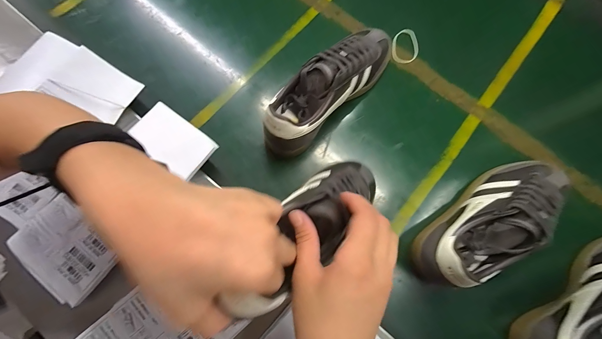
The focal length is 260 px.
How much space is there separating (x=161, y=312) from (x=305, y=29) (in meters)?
0.491

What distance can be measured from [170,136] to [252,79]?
170mm

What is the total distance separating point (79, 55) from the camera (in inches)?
15.33

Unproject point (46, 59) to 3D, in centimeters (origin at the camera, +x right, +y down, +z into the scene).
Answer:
(-38.0, -16.4, 38.8)

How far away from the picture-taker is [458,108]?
0.442 meters

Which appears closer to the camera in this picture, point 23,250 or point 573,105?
point 23,250

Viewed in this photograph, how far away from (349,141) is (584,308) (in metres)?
0.356

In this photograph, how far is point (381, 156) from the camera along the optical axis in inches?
16.56

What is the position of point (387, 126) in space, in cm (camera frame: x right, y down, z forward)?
(14.4, -7.2, 43.1)

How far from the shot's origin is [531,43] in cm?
47.7

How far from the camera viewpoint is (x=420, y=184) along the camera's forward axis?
16.06 inches

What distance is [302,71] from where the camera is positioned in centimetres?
35.1

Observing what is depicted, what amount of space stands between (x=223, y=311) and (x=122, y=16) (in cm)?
53.6

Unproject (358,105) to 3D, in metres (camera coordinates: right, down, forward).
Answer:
(0.095, -0.107, 0.432)

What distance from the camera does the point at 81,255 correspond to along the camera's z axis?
318 millimetres

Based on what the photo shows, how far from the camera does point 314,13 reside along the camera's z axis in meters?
0.484

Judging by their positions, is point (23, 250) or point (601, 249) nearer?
point (23, 250)

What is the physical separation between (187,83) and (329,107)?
0.251 meters

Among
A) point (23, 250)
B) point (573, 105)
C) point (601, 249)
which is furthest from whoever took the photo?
point (573, 105)

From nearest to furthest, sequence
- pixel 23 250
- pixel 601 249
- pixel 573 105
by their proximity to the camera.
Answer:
pixel 23 250
pixel 601 249
pixel 573 105

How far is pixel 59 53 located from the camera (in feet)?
1.275

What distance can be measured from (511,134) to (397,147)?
0.185m

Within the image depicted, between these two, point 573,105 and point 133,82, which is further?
point 573,105
